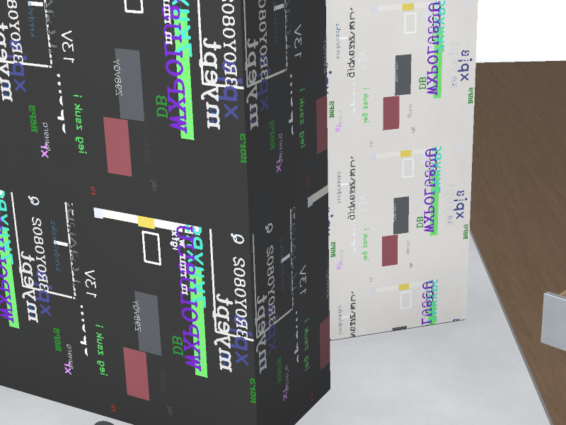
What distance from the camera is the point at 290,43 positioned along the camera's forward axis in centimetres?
35.3

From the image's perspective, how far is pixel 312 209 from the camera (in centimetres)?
38.6

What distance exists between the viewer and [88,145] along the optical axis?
14.55 inches

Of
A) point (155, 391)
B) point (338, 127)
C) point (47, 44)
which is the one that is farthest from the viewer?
point (338, 127)

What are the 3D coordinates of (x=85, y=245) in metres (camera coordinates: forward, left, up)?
(0.385, 0.071, -0.012)

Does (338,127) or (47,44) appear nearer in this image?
(47,44)

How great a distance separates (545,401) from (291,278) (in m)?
1.90

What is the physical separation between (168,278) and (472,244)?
235 mm

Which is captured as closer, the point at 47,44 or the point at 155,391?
the point at 47,44

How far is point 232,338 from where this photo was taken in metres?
0.37

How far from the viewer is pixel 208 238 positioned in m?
0.36

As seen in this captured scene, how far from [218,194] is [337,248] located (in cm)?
11.1

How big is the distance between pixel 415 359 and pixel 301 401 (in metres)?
0.07

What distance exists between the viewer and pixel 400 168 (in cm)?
44.4

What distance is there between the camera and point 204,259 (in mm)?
360

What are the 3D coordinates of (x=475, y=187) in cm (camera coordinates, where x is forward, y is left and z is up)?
(339.7, -60.5, 7.9)

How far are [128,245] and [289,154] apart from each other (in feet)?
0.21

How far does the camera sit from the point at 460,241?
46.4 cm

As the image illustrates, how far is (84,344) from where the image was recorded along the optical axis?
402 mm

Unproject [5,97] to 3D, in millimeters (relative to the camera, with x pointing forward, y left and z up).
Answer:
(381, 98, 41)

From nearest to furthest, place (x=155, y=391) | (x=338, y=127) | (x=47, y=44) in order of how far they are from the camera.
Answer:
1. (x=47, y=44)
2. (x=155, y=391)
3. (x=338, y=127)

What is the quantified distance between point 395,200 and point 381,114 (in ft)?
0.12
